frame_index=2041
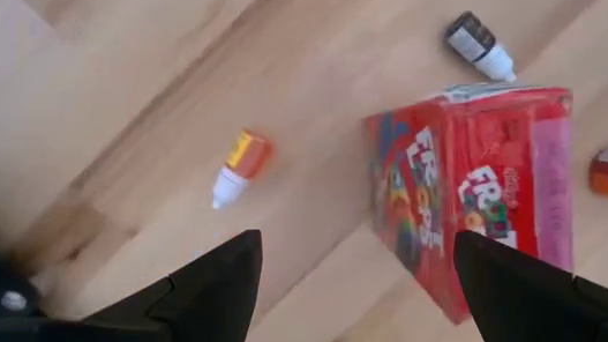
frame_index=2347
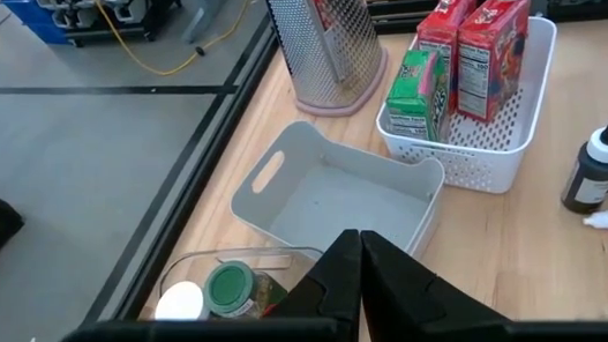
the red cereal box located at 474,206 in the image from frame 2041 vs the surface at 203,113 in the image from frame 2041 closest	The red cereal box located at 474,206 in the image from frame 2041
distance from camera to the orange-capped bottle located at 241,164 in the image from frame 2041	0.210 m
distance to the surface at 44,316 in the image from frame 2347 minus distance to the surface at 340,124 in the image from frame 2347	1.135 m
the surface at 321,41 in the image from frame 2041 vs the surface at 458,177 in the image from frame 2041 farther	The surface at 321,41 in the image from frame 2041
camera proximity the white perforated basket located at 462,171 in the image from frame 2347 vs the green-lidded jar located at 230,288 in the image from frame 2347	The green-lidded jar
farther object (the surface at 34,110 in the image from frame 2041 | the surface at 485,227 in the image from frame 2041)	The surface at 34,110 in the image from frame 2041
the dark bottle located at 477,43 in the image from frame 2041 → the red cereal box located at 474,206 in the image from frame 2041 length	0.133 m
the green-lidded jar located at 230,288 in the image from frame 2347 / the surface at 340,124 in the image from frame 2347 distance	0.300 m
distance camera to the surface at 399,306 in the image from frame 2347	0.063 m
